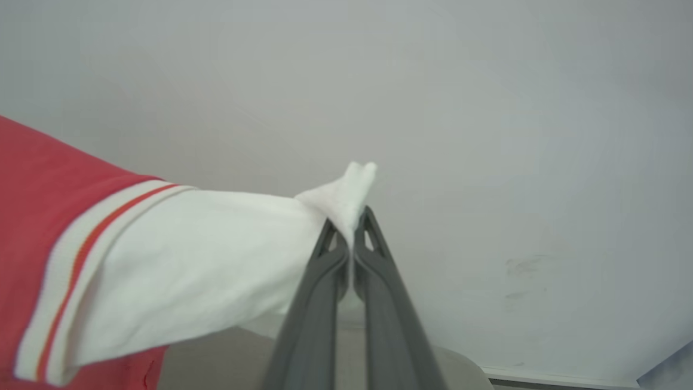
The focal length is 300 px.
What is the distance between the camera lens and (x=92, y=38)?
380 millimetres

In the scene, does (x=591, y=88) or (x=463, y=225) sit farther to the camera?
(x=463, y=225)

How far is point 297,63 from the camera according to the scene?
0.394 meters

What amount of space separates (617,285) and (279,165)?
735 millimetres

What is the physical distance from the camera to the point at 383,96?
0.413 meters

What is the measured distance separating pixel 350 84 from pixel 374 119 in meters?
0.060

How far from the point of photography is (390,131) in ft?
1.442

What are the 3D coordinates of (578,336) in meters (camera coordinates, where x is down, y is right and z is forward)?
(0.344, 0.564, 0.684)

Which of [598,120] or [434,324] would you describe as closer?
[598,120]

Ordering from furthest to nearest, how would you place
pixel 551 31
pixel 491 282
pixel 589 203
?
1. pixel 491 282
2. pixel 589 203
3. pixel 551 31

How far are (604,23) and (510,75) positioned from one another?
0.416 ft

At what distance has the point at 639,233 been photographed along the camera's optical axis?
0.526 meters

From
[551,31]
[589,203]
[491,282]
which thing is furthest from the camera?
[491,282]

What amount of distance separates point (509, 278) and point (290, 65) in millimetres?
570

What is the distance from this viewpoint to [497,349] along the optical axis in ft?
2.337

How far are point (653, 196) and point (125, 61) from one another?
868 mm

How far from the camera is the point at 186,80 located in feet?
1.336

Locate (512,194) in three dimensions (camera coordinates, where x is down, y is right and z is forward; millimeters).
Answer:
(-1, 281, 491)

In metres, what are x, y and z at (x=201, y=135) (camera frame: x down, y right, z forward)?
(-0.092, -0.225, 0.448)

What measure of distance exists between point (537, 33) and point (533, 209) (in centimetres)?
28.5

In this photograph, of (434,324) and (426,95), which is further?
(434,324)

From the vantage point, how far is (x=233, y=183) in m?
0.487

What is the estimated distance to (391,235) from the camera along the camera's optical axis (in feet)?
1.764
